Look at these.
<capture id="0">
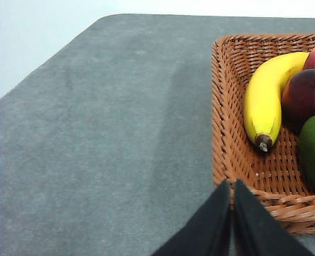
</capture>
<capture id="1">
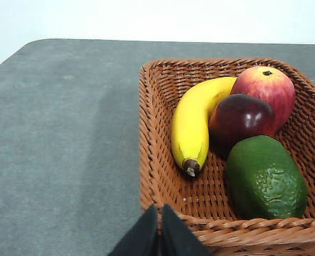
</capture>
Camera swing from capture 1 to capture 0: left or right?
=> Left
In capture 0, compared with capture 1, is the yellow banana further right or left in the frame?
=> Right
